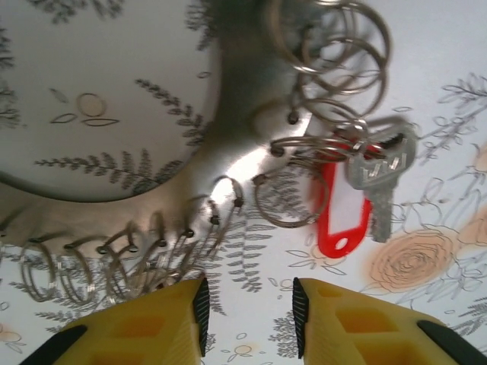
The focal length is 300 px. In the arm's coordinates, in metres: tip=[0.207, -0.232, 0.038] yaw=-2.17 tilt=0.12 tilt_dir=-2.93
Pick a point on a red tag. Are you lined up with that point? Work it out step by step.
Red tag: pixel (342, 217)
Where the gripper would land: (245, 236)
Gap right in the picture ≈ 0.038 m
Gap up in the picture ≈ 0.008 m
Picture right, in the arm's axes = (cos(yaw), sin(yaw)) = (cos(-2.17), sin(-2.17)) = (-0.564, -0.826)
Picture up, in the arm's axes = (-sin(yaw), cos(yaw)) = (0.826, -0.564)
Move = gap right × picture right + gap up × picture up = 0.038 × (-0.564, -0.826) + 0.008 × (0.826, -0.564) = (-0.015, -0.036) m
Target = tip + move = (0.207, -0.232) + (-0.015, -0.036) = (0.192, -0.268) m
Length of the move = √((-0.015)² + (-0.036)²) = 0.039 m
Lined up (within 0.02 m)? 0.039 ≥ 0.02, so no
